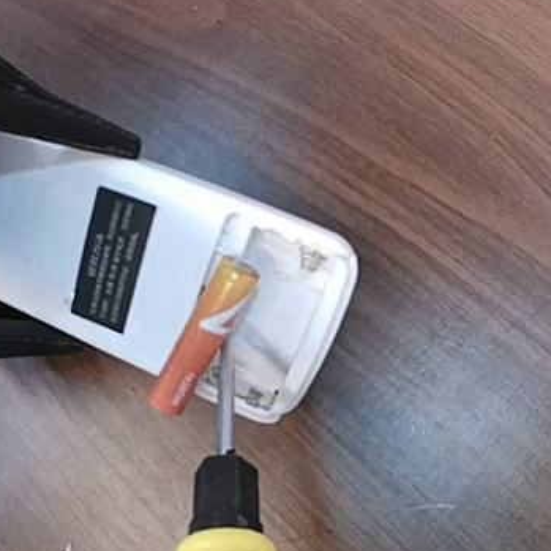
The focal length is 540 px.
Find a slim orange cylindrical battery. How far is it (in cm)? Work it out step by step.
Location: (226, 297)
Endpoints: (161, 411), (244, 264)
Apparent size = √((244 - 161)² + (411 - 264)²) = 169 px
Physical size ≈ 4.3 cm
Depth = focal length × physical size / apparent size = 540 × 4.3 / 169 = 13.7 cm
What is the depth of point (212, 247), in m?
0.129
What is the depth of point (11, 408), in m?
0.186
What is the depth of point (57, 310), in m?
0.146
